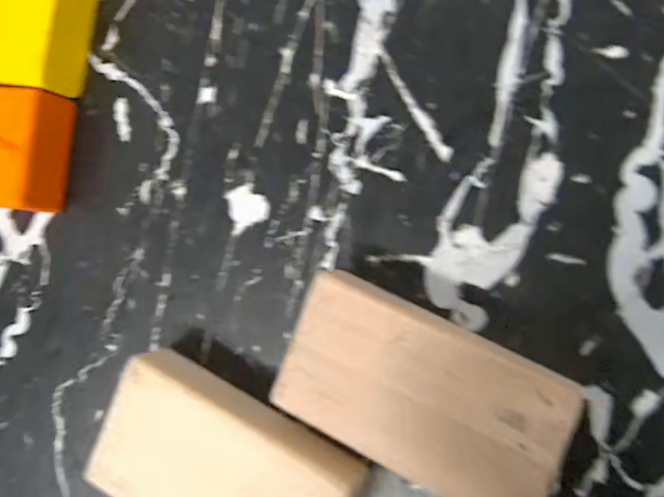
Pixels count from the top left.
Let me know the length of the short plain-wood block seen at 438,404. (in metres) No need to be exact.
about 0.06 m
